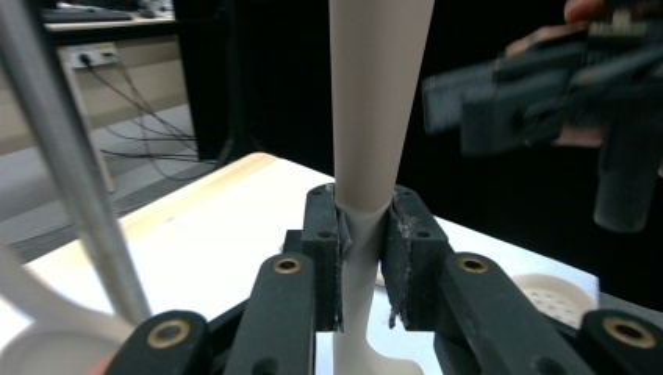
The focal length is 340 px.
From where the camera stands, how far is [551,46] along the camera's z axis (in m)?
0.18

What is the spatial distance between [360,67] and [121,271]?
0.566ft

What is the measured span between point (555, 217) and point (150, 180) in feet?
6.01

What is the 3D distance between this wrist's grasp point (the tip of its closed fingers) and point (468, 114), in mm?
57

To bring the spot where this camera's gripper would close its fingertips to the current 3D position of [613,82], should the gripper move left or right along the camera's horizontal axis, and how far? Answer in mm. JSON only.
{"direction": "right", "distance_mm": 92}

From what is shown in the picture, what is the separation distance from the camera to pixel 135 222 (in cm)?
50.4

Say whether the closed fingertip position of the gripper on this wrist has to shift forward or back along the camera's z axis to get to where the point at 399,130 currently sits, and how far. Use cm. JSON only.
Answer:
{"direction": "back", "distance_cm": 3.8}

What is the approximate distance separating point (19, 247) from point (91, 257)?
1682 mm

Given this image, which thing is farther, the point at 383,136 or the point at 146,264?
the point at 146,264

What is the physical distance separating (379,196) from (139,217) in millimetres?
526

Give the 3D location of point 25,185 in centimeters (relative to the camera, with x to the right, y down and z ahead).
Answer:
(-159.8, -1.5, 176.1)

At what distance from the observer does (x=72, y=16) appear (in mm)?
1426

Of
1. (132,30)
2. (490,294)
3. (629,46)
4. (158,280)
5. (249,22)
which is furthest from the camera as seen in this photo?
(249,22)

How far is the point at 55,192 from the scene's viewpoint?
171.1 centimetres

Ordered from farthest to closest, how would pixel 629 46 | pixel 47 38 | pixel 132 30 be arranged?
pixel 132 30 > pixel 629 46 > pixel 47 38

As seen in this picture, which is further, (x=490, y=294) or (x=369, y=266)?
(x=369, y=266)

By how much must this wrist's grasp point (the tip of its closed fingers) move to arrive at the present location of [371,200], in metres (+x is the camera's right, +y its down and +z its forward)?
(0.001, -0.004, -0.025)

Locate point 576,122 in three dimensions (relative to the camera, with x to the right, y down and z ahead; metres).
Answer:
(0.095, -0.025, 0.131)

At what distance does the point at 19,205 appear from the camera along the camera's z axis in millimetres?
1614

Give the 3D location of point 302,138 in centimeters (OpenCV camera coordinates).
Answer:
(-11.9, -20.6, 140.7)

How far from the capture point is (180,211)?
0.53m

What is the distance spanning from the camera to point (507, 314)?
0.06m

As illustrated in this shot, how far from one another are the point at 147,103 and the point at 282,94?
0.76 meters

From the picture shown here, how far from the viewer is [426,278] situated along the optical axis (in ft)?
0.26

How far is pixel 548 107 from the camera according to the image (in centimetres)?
12.3

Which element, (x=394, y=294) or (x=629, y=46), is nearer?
(x=394, y=294)
